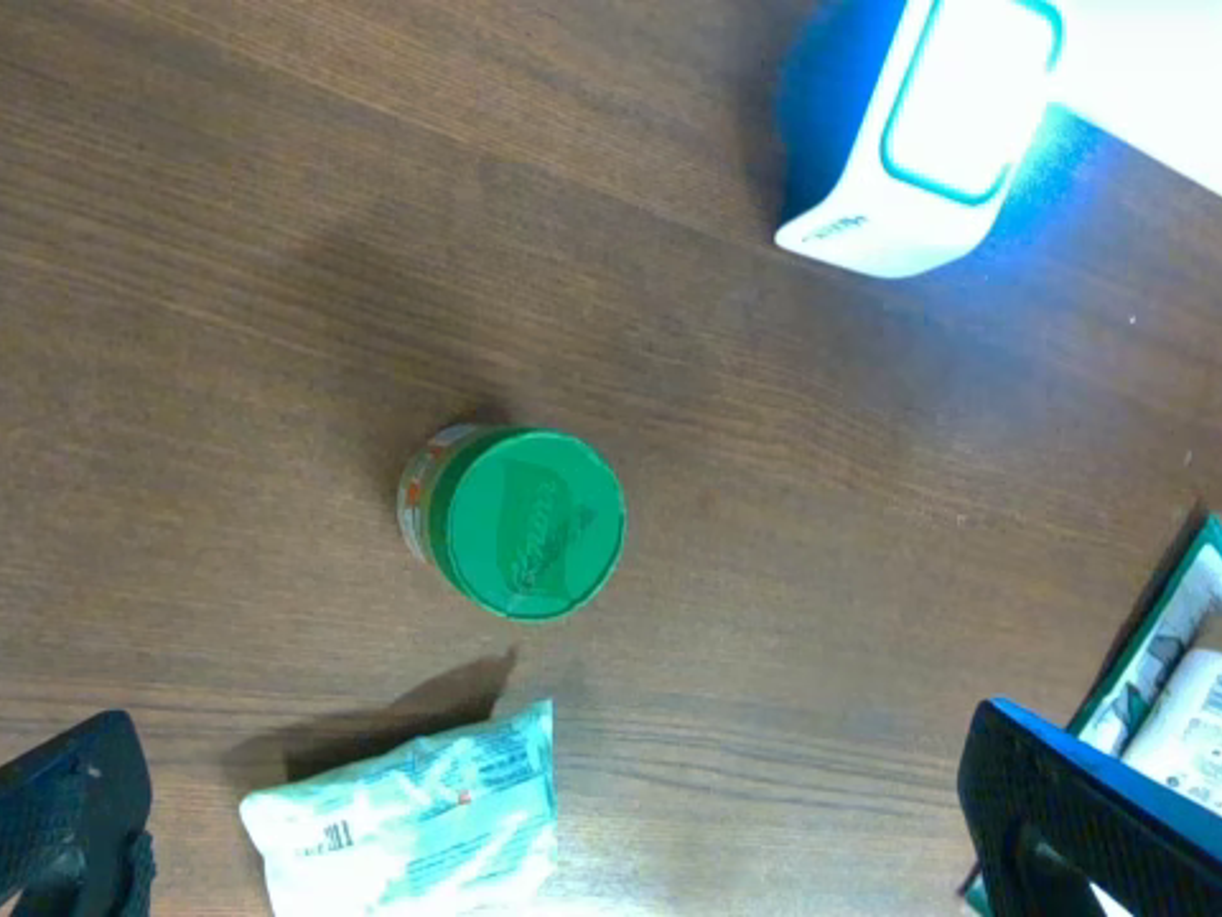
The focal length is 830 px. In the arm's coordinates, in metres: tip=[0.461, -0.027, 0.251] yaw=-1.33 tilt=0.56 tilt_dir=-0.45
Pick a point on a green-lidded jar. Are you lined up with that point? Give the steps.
Green-lidded jar: at (510, 487)
Where the gripper would land: (319, 521)
Offset right in the image ≈ 0.054 m
Offset up in the image ≈ 0.018 m
Image right, in the arm's axes = (cos(yaw), sin(yaw)) = (cos(-1.33), sin(-1.33)) = (0.238, -0.971)
Image up, in the arm's axes = (-sin(yaw), cos(yaw)) = (0.971, 0.238)
Move = offset right × image right + offset up × image up = 0.054 × (0.238, -0.971) + 0.018 × (0.971, 0.238) = (0.030, -0.048) m
Target = tip + move = (0.461, -0.027) + (0.030, -0.048) = (0.491, -0.075) m
Distance to move = √(0.030² + (-0.048)²) = 0.057 m
Lined up (within 0.02 m)? 0.057 ≥ 0.02, so no
